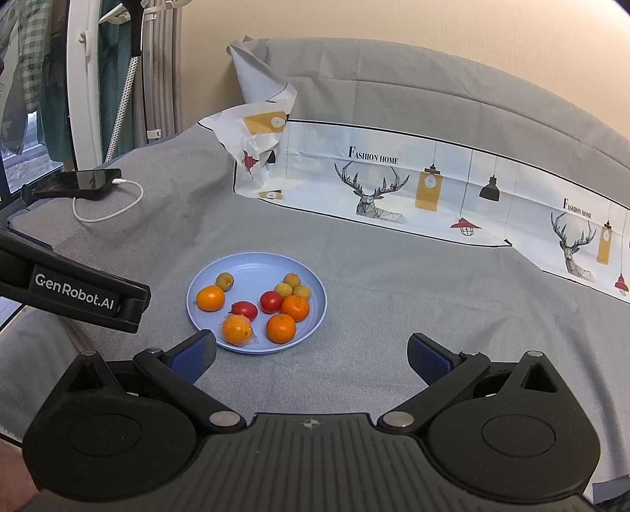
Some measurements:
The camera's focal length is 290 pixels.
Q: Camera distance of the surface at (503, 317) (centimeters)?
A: 42.2 centimeters
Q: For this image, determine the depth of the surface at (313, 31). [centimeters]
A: 69.6 centimeters
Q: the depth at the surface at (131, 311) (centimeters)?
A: 11.2 centimeters
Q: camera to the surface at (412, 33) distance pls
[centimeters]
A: 62.0 centimeters
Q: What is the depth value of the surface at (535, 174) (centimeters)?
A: 56.5 centimeters
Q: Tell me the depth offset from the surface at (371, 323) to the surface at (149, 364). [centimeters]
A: -32.9 centimeters
